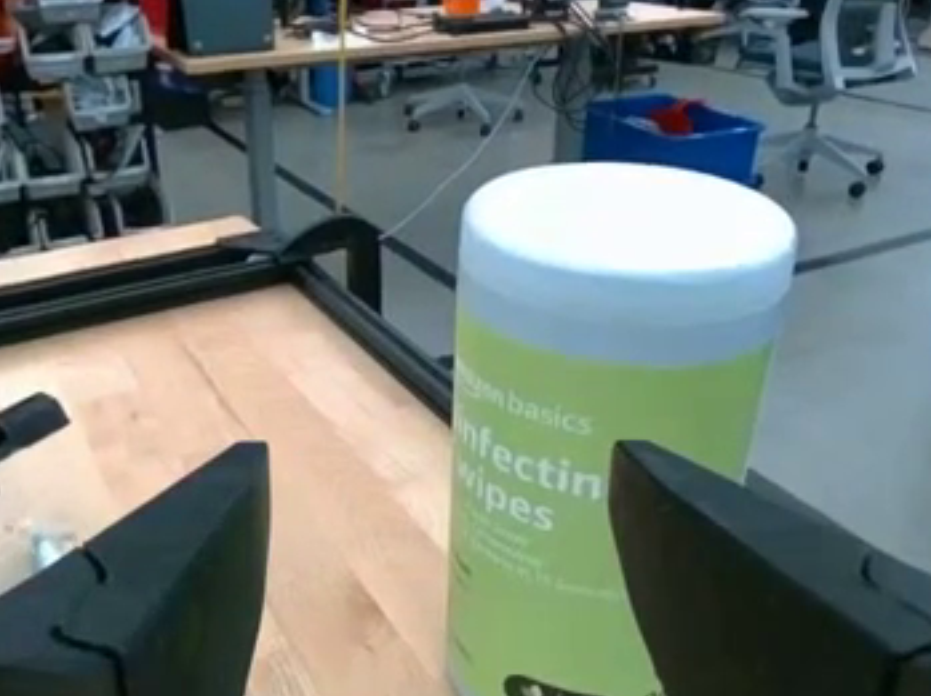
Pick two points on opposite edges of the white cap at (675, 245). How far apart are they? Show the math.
Real span ≈ 9.9 cm
Opposite edges: (463, 233), (793, 253)
Apparent span = √((793 - 463)² + (253 - 233)²) = 331 px
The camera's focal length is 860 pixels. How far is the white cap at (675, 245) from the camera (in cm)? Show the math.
Distance from the camera = focal length · real span / apparent span = 860 · 9.9 / 331 = 25.7 cm
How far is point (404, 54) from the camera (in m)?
2.396
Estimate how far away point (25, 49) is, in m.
2.018
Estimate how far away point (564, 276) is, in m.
0.248
